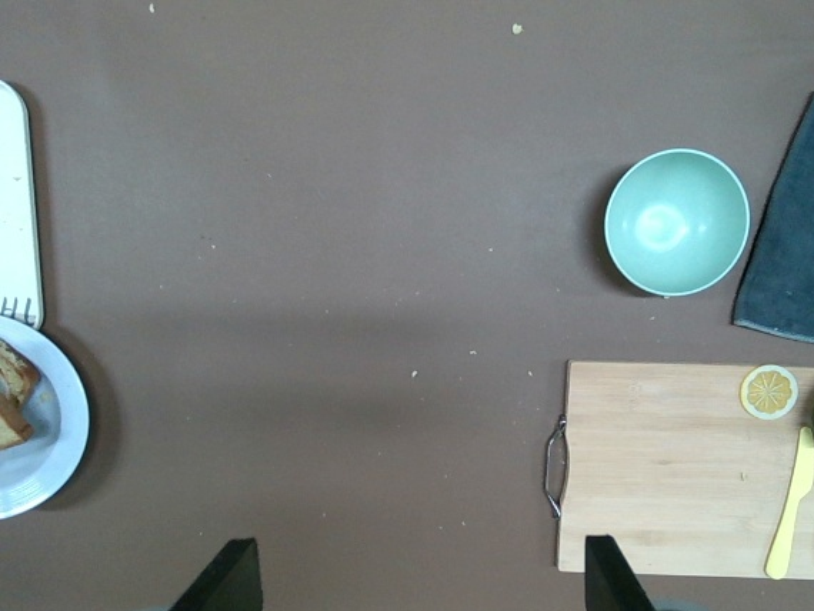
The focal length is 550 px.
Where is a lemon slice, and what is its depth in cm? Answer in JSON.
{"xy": [769, 391], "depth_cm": 56.9}
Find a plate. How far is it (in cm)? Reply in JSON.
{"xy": [36, 467], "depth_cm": 59.5}
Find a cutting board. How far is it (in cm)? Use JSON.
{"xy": [677, 474], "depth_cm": 58.9}
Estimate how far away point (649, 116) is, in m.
0.55
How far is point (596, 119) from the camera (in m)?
0.55
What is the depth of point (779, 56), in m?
0.54
